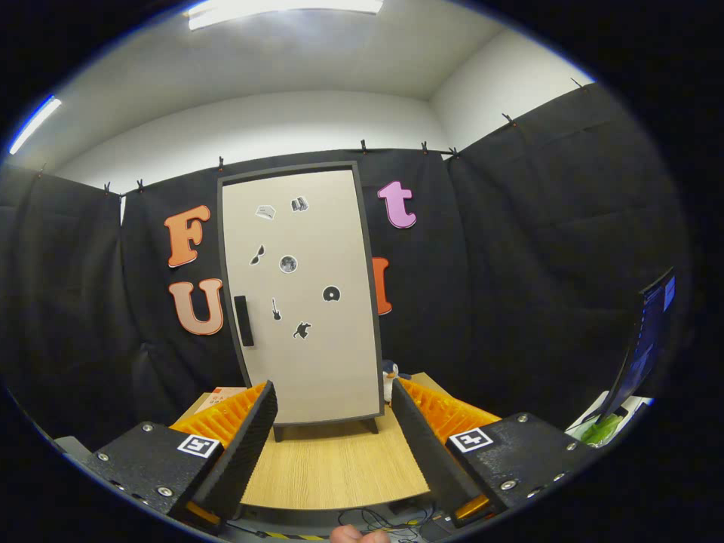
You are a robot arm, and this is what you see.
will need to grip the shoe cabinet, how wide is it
About 35.0 centimeters
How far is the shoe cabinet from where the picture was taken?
About 59.1 centimeters
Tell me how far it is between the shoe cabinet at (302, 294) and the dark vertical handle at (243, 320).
About 16.1 centimeters
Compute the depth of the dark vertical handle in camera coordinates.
About 57.0 centimeters
